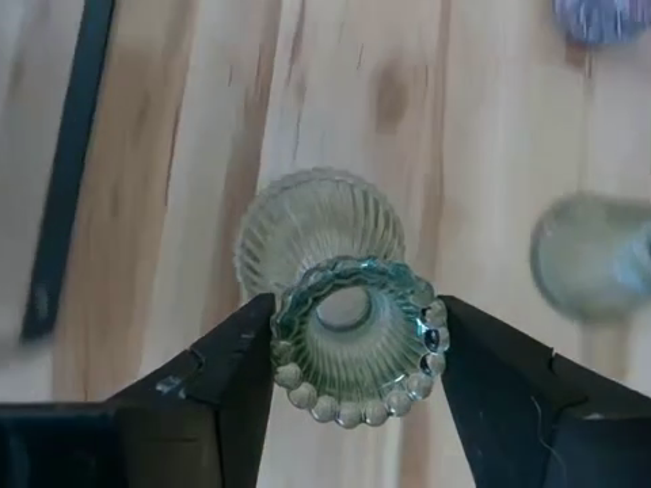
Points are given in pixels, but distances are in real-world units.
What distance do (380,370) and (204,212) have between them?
0.143 meters

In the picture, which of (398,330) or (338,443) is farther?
(338,443)

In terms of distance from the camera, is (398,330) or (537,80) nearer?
(398,330)

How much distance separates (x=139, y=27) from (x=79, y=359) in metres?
0.164

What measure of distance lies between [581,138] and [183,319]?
226mm

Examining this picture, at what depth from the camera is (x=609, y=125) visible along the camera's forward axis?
0.241 metres

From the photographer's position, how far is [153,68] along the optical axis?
21.7 centimetres

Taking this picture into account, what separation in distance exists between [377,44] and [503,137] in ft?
0.270

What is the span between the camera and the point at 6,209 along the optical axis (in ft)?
0.662

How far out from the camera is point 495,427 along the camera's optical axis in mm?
75

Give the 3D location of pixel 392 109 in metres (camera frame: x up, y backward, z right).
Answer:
(0.069, -0.228, 0.034)

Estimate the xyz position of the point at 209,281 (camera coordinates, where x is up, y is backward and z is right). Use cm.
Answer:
(-1.8, -20.9, -5.5)

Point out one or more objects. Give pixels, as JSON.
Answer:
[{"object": "clear ribbed glass candle holder", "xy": [341, 293]}]

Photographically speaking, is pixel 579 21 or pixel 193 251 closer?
pixel 193 251

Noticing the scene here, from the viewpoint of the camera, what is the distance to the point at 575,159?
236 mm

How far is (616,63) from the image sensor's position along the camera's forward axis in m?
0.245

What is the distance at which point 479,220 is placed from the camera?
227mm

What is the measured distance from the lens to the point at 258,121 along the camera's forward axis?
8.64 inches
